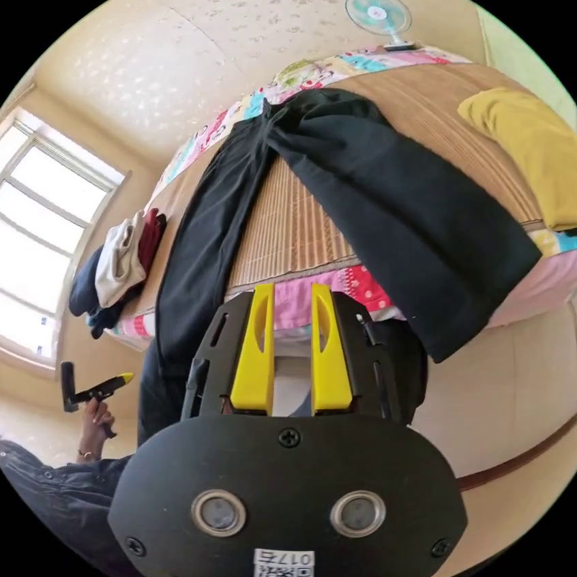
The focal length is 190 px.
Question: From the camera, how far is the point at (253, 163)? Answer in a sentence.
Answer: The point at (253, 163) appears at a camera distance of 16.1 inches.

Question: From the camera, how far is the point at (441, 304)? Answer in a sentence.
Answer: The point at (441, 304) appears at a camera distance of 5.6 inches.

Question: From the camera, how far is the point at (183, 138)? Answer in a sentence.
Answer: The point at (183, 138) appears at a camera distance of 49.3 inches.

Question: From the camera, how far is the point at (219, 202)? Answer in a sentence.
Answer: The point at (219, 202) appears at a camera distance of 16.6 inches.

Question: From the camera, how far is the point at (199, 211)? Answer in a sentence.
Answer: The point at (199, 211) appears at a camera distance of 18.9 inches.

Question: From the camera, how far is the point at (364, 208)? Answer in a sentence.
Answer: The point at (364, 208) appears at a camera distance of 8.4 inches.

